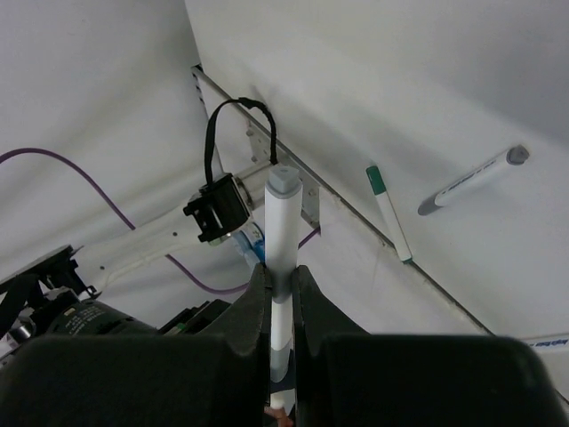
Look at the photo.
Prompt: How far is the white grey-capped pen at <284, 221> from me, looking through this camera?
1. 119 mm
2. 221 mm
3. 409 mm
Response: 1

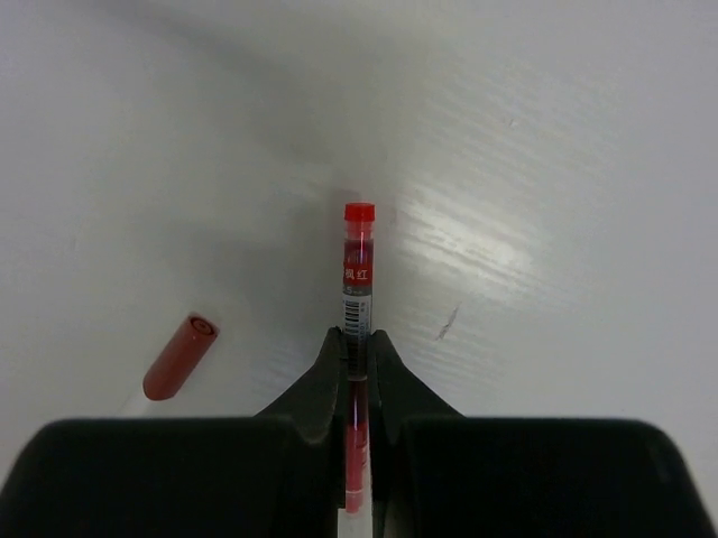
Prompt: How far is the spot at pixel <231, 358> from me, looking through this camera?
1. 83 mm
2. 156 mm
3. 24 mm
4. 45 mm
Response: 2

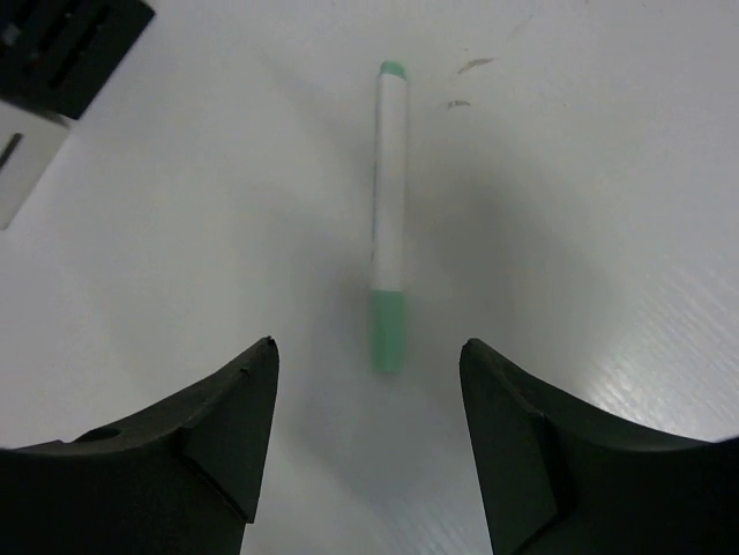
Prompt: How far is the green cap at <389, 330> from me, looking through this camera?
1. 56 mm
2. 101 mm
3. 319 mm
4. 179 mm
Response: 4

